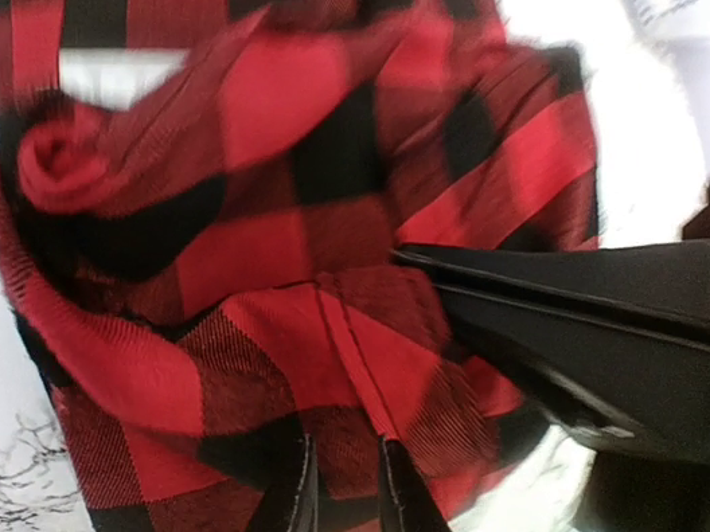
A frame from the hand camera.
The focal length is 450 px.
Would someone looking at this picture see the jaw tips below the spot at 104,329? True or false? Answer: true
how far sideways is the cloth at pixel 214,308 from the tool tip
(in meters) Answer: left by 0.034
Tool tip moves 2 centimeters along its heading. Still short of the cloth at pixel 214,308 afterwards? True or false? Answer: true
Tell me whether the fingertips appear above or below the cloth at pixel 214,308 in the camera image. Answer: below
